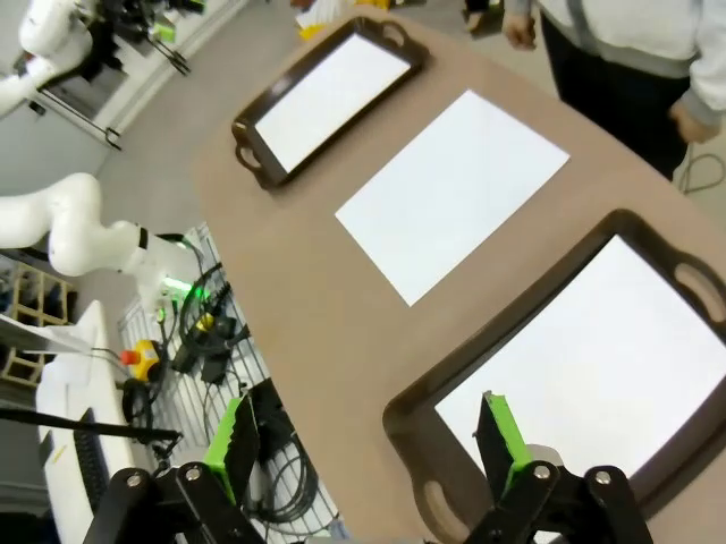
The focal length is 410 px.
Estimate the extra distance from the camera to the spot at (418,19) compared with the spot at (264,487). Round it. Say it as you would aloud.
one hundred forty-one centimetres
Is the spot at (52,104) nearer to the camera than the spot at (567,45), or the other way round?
the spot at (567,45)
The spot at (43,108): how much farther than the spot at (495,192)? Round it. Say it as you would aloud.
two hundred forty-four centimetres
